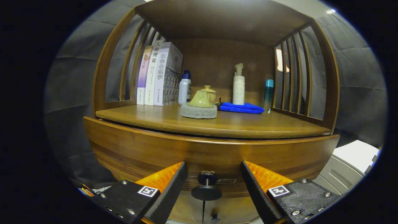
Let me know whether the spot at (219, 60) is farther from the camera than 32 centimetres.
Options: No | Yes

Yes

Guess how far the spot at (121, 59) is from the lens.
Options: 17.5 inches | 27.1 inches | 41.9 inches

17.5 inches

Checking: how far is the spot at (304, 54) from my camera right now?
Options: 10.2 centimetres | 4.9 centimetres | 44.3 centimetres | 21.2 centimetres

21.2 centimetres

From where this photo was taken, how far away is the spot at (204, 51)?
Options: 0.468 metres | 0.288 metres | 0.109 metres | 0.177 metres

0.468 metres

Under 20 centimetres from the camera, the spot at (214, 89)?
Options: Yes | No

No

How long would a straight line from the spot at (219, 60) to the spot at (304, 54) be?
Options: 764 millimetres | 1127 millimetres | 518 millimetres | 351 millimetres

351 millimetres

